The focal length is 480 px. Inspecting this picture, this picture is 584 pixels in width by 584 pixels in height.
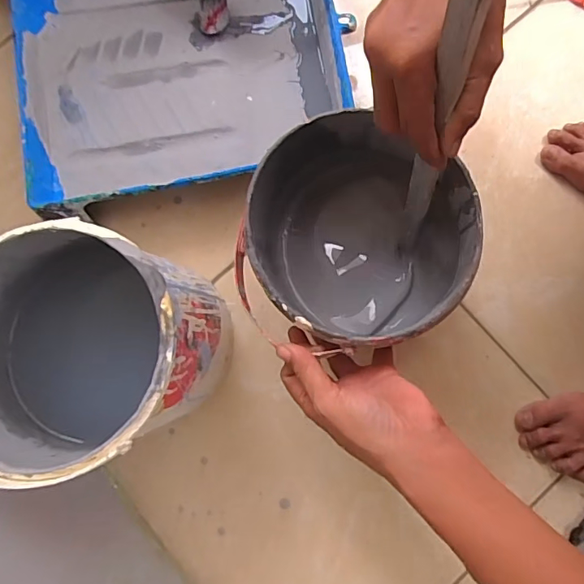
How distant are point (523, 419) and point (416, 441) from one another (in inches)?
10.11

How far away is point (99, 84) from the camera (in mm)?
559

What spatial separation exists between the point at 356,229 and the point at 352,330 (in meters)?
0.095

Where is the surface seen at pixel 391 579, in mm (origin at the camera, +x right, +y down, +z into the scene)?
(105, 291, 507)

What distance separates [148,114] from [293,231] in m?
0.237

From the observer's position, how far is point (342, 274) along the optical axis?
45.9 cm

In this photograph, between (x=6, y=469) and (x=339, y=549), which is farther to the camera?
(x=339, y=549)

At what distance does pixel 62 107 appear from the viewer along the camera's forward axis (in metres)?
0.555

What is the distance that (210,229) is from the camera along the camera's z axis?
22.19 inches

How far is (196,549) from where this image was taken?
0.541 metres

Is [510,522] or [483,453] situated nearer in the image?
[510,522]

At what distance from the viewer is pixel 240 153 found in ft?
1.747

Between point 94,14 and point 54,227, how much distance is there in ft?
1.075

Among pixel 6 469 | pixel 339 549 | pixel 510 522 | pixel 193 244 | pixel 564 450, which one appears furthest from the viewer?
pixel 193 244

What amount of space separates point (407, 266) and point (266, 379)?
204 millimetres

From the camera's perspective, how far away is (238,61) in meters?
0.554

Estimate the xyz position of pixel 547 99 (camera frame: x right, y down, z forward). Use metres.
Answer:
(0.304, -0.230, 0.519)

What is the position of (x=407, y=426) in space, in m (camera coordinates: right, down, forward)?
(0.073, 0.083, 0.300)

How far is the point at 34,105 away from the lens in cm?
53.8

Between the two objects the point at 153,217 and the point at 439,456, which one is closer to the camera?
the point at 439,456

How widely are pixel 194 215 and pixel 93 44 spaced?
0.226 m

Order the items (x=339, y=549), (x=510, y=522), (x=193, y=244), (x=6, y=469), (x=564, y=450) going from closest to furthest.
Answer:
1. (x=510, y=522)
2. (x=6, y=469)
3. (x=564, y=450)
4. (x=339, y=549)
5. (x=193, y=244)

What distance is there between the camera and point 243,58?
1.822ft
